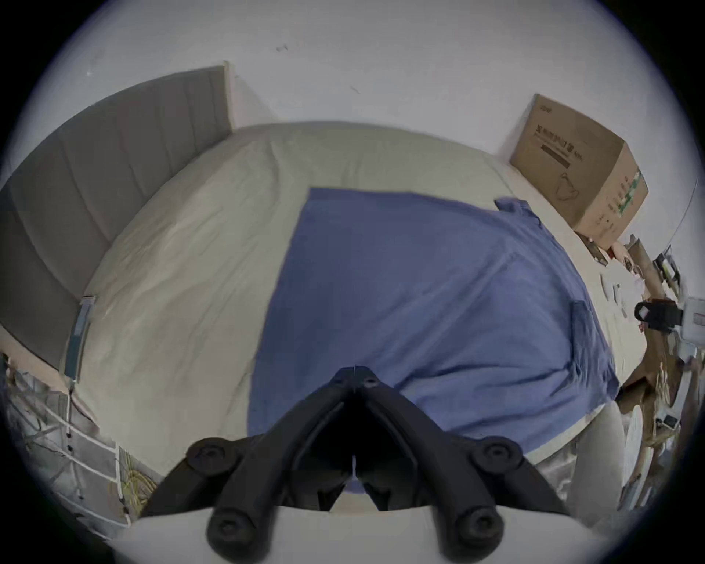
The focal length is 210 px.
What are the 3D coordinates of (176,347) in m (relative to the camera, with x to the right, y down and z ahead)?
(-0.207, 0.076, 0.180)

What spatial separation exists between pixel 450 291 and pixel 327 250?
6.86 inches

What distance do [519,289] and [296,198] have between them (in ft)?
1.367

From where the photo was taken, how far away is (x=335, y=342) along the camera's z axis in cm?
20.9

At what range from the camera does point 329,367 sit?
0.193 meters

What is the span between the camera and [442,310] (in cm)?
24.0

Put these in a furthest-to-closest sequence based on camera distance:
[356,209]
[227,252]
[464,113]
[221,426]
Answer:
[464,113]
[356,209]
[227,252]
[221,426]

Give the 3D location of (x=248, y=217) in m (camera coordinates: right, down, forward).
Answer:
(-0.177, -0.110, 0.315)

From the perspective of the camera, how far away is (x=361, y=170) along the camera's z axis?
44.0 centimetres

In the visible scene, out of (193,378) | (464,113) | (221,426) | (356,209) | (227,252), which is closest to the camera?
(221,426)

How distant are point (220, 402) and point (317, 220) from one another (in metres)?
0.280

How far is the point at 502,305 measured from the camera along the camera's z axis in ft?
0.820

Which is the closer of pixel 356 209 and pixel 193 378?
pixel 193 378

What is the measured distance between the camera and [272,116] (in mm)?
727

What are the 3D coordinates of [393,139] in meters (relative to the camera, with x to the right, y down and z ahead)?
(0.149, -0.527, 0.643)

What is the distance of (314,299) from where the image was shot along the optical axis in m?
0.236

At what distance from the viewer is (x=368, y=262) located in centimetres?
27.3

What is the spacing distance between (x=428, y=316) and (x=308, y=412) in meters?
0.197

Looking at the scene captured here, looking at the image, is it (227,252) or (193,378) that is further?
(227,252)

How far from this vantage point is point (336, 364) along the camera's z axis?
19.5 centimetres

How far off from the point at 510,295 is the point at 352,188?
0.343 meters

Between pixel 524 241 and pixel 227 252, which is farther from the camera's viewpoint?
pixel 524 241

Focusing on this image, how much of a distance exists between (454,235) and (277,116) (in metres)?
0.967
